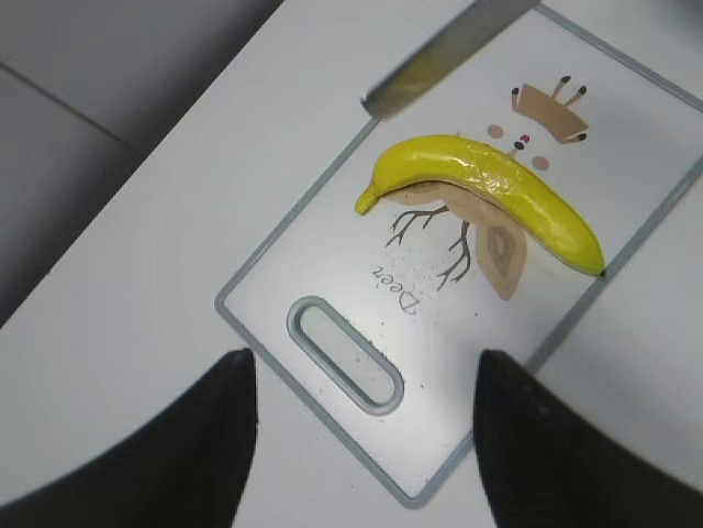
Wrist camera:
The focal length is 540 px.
Q1. Relative to the spot at x=244, y=450, how far back does the spot at x=371, y=502 sit (m)? Format: JSON
A1. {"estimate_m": 0.289}

Q2. which is deeper the spot at x=523, y=459 or the spot at x=416, y=85
Format: JSON
A2. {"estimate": "spot at x=416, y=85"}

Q3. From where this photo was taken, how far away is the spot at x=297, y=432 (m)? Format: JSON
A3. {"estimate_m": 0.424}

